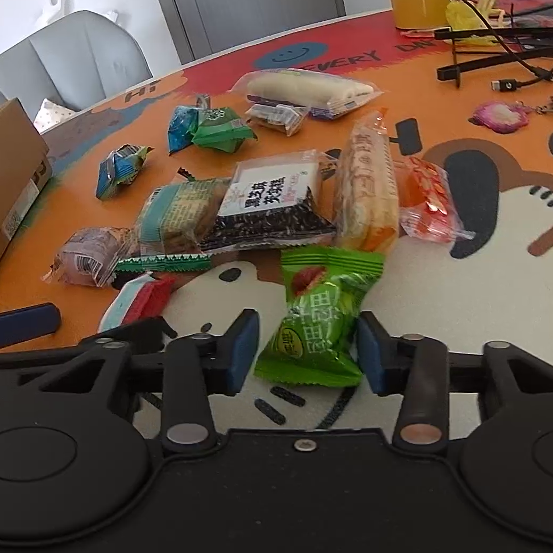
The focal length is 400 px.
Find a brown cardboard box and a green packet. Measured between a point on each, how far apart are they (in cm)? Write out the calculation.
Brown cardboard box: at (2, 159), depth ≈ 29.3 cm
Green packet: at (327, 282), depth ≈ 14.2 cm
Offset across the image ≈ 30.7 cm
Depth offset = 29.3 - 14.2 = 15.1 cm
Straight-line distance = sqrt(offset across the image^2 + depth offset^2) = sqrt(30.7^2 + 15.1^2) = 34.2 cm
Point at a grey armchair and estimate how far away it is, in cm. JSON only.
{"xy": [82, 58], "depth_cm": 86.6}
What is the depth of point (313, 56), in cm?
45.3
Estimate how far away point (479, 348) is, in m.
0.15
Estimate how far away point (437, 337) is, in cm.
16.1
